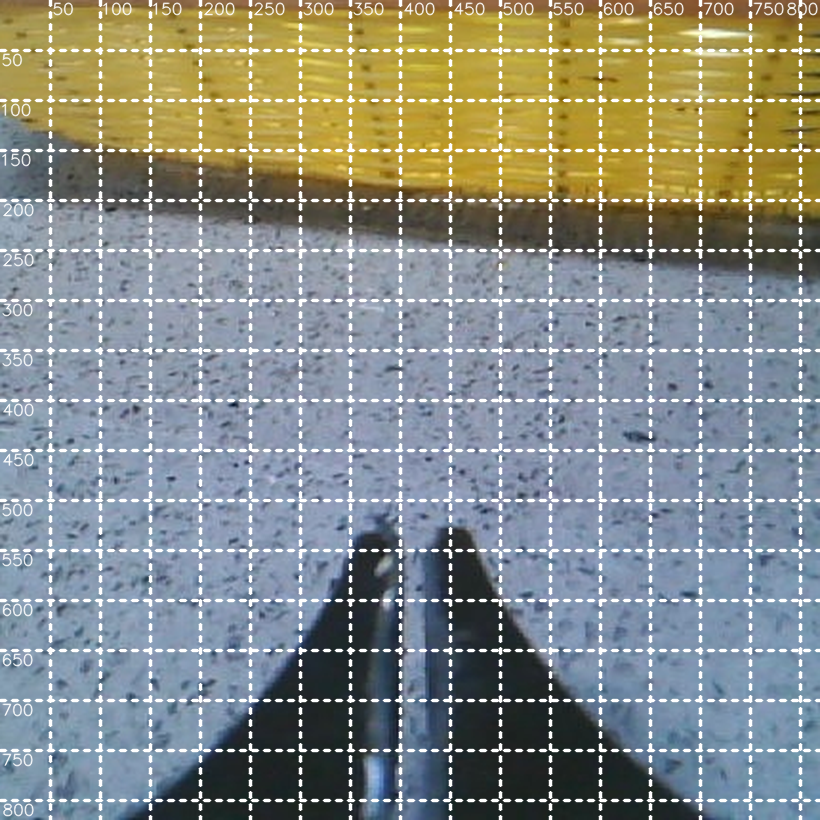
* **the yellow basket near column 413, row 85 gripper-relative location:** Right by 0cm, up by 5cm, forward by 13cm.
